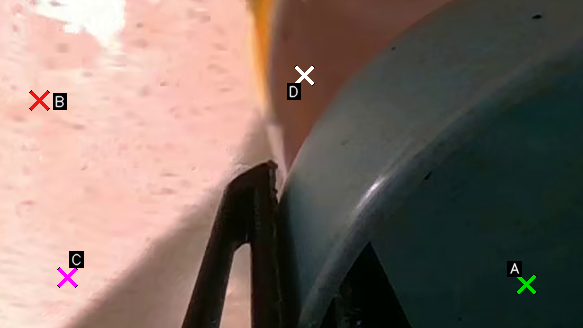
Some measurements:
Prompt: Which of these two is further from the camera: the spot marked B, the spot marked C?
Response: the spot marked C

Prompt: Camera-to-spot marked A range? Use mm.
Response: about 166 mm

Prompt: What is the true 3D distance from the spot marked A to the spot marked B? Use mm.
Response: about 152 mm

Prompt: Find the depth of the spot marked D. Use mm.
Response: about 210 mm

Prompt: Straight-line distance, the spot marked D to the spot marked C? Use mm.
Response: about 125 mm

